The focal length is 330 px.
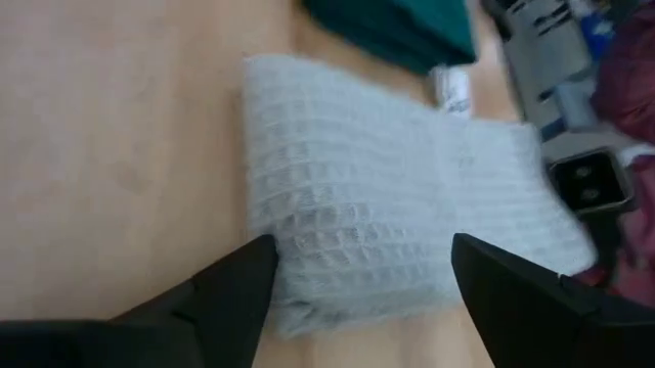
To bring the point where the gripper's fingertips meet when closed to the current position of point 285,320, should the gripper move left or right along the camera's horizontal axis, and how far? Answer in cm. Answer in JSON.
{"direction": "left", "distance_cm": 2.4}

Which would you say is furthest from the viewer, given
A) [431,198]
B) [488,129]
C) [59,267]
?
[488,129]

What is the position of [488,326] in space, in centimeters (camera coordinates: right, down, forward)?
(4.1, 3.6, 8.6)

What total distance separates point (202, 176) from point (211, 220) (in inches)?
0.60

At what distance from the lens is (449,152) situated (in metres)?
0.17

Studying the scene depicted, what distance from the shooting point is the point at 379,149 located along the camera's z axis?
0.436 ft

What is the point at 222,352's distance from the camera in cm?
6.8

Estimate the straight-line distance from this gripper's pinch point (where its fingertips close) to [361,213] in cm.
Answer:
1.1

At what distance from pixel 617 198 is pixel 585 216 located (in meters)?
0.02

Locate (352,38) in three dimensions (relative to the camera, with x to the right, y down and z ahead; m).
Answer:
(0.012, -0.081, 0.179)

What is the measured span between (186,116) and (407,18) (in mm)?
128

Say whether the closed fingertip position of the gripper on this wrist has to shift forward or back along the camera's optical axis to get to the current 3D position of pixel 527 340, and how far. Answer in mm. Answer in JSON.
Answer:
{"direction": "back", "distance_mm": 38}

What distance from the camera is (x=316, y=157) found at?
0.11 m

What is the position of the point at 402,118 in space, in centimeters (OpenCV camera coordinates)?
(3.3, -3.1, 15.0)

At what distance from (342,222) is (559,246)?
0.16 m

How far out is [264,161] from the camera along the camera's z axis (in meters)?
0.11

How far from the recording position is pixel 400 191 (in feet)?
0.44

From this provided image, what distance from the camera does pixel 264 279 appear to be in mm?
92

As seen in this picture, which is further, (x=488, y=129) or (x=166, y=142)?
(x=488, y=129)

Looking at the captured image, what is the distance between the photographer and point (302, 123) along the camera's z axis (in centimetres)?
11.3

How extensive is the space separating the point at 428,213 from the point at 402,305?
40mm

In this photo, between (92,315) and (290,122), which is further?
(290,122)

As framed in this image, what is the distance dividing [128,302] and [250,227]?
39 millimetres

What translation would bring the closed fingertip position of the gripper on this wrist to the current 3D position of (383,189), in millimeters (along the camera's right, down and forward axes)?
(10, -18, 16)

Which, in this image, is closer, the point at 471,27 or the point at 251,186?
the point at 251,186

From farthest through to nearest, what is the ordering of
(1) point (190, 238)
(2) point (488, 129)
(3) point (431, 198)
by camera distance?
(2) point (488, 129) > (3) point (431, 198) > (1) point (190, 238)

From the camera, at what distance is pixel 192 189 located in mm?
108
